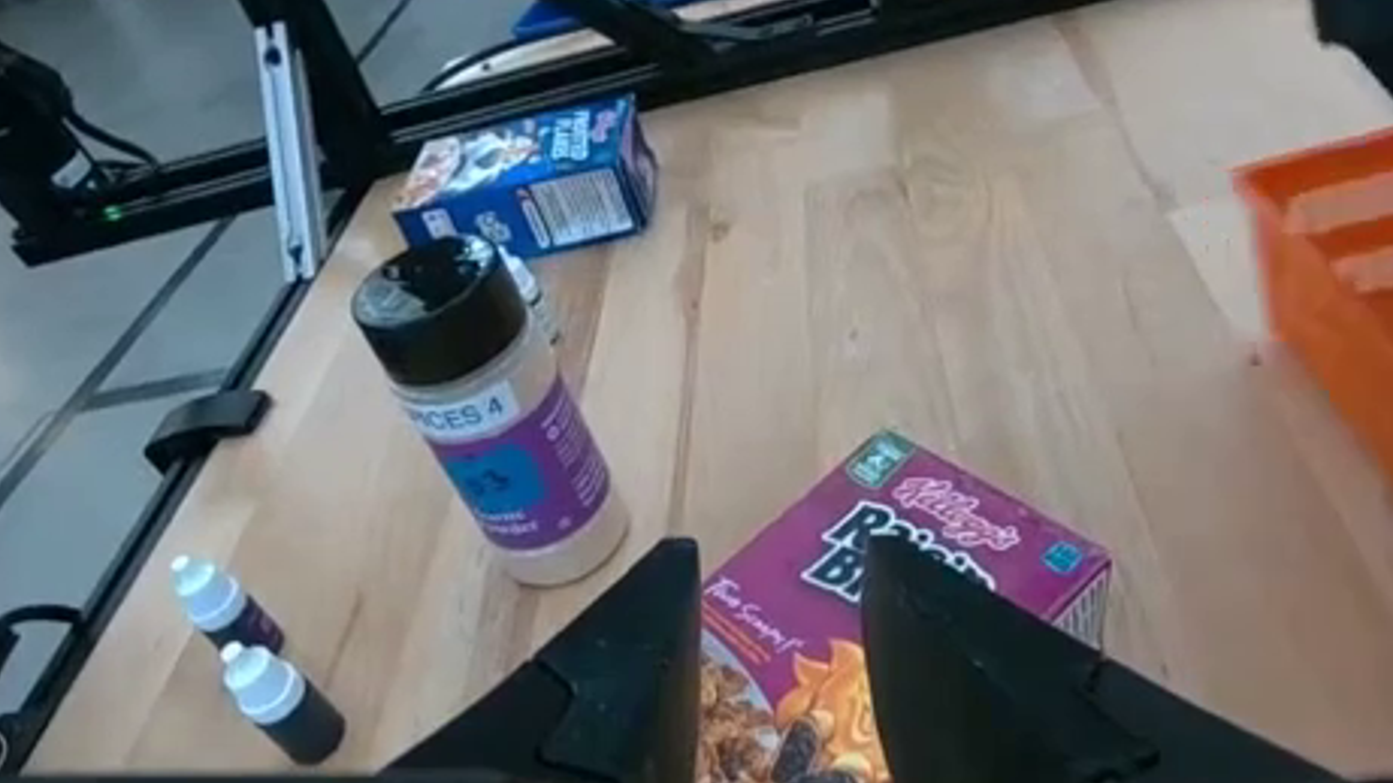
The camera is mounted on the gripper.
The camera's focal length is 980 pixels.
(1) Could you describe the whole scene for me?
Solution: A light wooden tabletop edged by a black metal frame is seen from just behind a pair of black gripper fingers. A purple Raisin Bran box sits by the fingertips, with a black-capped spice jar, small white-capped bottles and a blue Frosted Flakes box towards the left. Part of an orange bin shows on the right, and a grey floor is visible beyond the frame.
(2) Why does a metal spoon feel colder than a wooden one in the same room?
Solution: Metal conducts heat away from your hand faster than wood does.
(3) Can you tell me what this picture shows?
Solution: A black two-fingered gripper is over a wooden table holding small cereal boxes, a spice jar, little dropper-style bottles and an orange bin.
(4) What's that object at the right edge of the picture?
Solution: An orange plastic bin
(5) Could you tell me how long the black-lidded spice jar at (491,403) is in the real world? Roughly is fine. Don't use digits.
Solution: Twelve centimetres.
